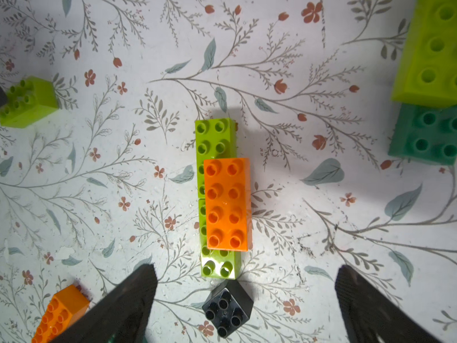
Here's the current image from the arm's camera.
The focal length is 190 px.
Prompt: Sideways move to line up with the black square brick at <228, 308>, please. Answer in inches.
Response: left 0.7 in

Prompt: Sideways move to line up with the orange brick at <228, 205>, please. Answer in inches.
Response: left 0.6 in

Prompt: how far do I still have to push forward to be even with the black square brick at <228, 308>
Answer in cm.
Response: roughly 3.5 cm

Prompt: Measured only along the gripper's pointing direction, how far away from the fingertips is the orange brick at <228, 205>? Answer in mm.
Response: roughly 53 mm

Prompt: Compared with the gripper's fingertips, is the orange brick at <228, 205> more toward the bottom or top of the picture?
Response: top

